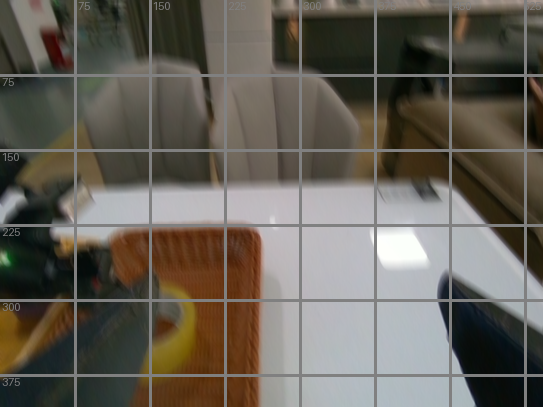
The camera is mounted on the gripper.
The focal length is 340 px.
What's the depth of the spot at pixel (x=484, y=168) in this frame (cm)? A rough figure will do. 111 cm
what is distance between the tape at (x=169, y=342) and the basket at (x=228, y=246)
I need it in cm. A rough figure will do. 20 cm
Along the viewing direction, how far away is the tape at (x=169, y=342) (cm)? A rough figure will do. 39 cm
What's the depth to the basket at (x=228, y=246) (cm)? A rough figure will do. 55 cm
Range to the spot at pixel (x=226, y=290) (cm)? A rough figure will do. 52 cm
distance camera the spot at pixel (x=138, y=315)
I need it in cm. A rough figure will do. 9 cm
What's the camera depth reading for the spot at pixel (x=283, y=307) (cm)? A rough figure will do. 52 cm
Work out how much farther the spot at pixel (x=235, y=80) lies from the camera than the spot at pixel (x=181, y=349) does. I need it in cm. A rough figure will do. 63 cm
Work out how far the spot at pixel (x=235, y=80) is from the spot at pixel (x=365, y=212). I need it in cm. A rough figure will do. 58 cm
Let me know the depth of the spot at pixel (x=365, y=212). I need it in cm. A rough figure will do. 75 cm
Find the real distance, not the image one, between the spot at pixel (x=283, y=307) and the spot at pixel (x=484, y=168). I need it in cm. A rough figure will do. 95 cm
